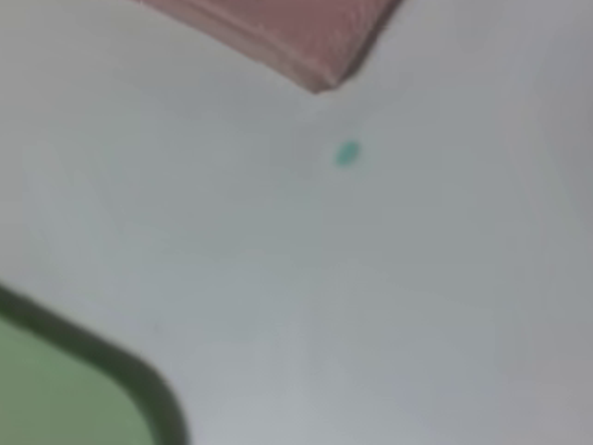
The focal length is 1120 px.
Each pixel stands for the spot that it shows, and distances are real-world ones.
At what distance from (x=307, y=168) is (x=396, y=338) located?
6.1 cm

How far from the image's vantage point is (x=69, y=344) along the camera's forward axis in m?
0.384

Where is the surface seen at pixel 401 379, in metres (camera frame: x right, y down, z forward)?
(0.033, 0.049, 0.351)

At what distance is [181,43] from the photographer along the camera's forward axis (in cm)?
37.6

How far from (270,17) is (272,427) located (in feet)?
0.432

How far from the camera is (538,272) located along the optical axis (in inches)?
13.37

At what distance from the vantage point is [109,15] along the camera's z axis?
15.12 inches

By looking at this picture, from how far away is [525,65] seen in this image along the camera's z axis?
0.343 metres

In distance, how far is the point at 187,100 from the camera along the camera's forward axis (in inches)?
14.76

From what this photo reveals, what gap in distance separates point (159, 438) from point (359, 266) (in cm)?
8.9

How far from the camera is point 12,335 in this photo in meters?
0.390

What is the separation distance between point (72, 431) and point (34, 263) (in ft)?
0.196

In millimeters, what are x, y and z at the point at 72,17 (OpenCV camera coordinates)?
(-77, -71, 388)

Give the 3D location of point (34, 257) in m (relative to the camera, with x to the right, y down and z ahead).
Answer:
(-0.092, 0.012, 0.391)

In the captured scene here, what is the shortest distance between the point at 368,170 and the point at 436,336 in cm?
5.6

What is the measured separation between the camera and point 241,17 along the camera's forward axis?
0.361 metres

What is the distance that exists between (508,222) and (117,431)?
147 millimetres

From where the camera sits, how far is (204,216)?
372mm
